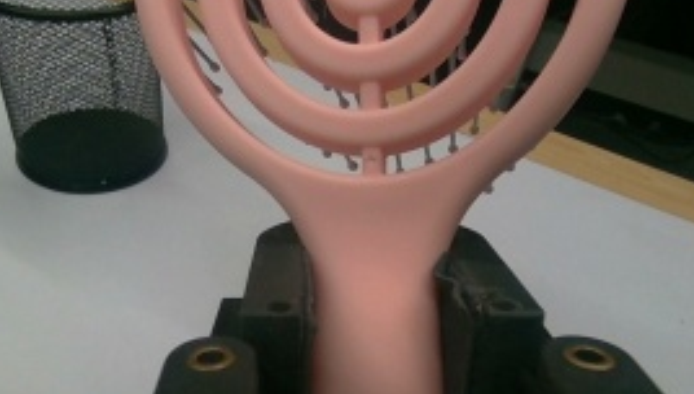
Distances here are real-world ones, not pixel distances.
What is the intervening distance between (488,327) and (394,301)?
1.8 cm

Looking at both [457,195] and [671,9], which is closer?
[457,195]

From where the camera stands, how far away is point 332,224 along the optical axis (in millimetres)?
89

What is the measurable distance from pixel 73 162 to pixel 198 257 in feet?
0.282

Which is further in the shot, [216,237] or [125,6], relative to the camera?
[216,237]

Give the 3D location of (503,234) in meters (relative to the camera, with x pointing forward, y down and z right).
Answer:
(0.322, 0.022, 0.088)

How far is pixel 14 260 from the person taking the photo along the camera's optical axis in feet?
0.820

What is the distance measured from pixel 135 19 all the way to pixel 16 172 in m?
0.115

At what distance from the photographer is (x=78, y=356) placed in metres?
0.215

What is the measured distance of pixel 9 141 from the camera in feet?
1.060

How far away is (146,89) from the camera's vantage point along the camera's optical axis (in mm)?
290

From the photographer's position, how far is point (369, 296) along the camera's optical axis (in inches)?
3.38

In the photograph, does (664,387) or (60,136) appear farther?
(60,136)

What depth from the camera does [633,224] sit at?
1.151 ft

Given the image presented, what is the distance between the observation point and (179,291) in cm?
25.1

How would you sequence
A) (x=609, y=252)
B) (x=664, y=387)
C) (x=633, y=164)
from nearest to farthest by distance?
(x=664, y=387), (x=609, y=252), (x=633, y=164)

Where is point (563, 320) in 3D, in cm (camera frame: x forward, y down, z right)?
(27.4, 6.0, 10.4)

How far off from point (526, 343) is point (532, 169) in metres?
0.330

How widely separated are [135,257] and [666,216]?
31.8cm

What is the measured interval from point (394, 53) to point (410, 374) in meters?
0.048

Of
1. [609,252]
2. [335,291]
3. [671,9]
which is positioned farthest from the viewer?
[671,9]

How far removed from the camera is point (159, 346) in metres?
0.226

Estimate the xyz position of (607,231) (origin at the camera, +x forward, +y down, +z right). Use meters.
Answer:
(0.340, 0.021, 0.154)
